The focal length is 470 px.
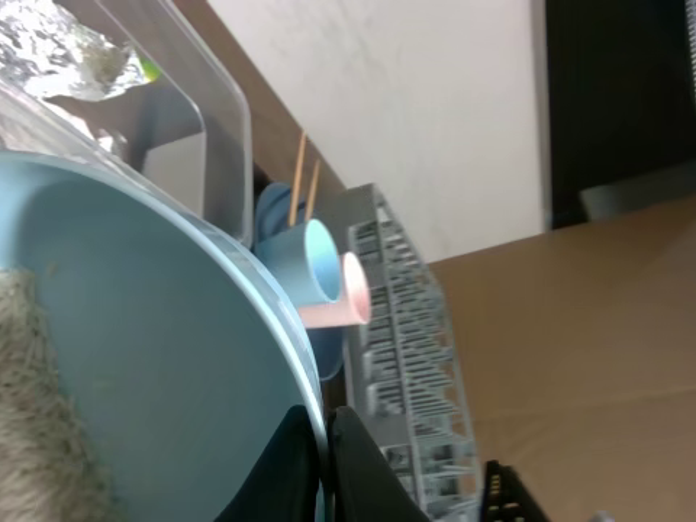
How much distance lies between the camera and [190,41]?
279mm

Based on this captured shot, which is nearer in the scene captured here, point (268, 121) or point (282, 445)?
point (282, 445)

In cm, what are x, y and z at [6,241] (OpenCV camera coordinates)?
(-8.9, -0.5, 11.7)

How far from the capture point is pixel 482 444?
1.07m

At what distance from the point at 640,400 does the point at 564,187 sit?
1.523 ft

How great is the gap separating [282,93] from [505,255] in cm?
74.4

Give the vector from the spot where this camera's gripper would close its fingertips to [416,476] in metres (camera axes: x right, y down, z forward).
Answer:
(0.079, 0.192, 0.403)

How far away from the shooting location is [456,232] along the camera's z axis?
1.11m

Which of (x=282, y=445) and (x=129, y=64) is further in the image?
(x=129, y=64)

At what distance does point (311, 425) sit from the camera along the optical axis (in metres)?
0.08

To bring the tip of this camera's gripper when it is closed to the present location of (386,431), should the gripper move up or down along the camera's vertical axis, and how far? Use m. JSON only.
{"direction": "down", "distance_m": 0.155}

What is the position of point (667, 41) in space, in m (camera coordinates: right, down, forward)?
(0.462, -0.319, 0.709)

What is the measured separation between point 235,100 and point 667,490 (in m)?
1.08

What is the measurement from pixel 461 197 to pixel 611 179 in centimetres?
32.8

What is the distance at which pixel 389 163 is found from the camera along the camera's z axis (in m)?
0.85

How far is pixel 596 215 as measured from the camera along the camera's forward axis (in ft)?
3.70

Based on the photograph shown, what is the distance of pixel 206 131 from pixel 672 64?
2.520ft

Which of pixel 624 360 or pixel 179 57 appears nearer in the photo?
pixel 179 57

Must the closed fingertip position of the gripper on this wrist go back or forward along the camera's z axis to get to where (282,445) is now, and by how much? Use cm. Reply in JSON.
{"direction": "back", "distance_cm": 2.0}

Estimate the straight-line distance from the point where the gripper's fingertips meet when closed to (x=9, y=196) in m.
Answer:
0.09

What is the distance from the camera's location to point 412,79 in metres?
0.68

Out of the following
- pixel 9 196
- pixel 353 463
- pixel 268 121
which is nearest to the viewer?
pixel 353 463

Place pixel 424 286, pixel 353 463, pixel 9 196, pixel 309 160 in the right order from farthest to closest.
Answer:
pixel 424 286 → pixel 309 160 → pixel 9 196 → pixel 353 463

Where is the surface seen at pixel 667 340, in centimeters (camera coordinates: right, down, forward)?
(66.2, 16.4, 101.6)

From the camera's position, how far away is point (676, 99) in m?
0.84

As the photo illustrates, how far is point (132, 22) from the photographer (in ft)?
0.85

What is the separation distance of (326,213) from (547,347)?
68.6cm
